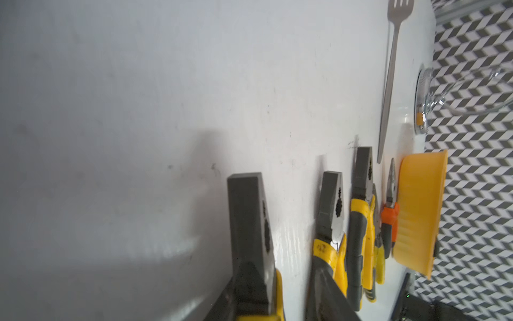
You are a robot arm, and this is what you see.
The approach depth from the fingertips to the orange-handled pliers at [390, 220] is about 16 centimetres.
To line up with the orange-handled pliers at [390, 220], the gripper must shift right.
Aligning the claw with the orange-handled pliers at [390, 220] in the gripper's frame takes 19 centimetres to the right and 10 centimetres down.
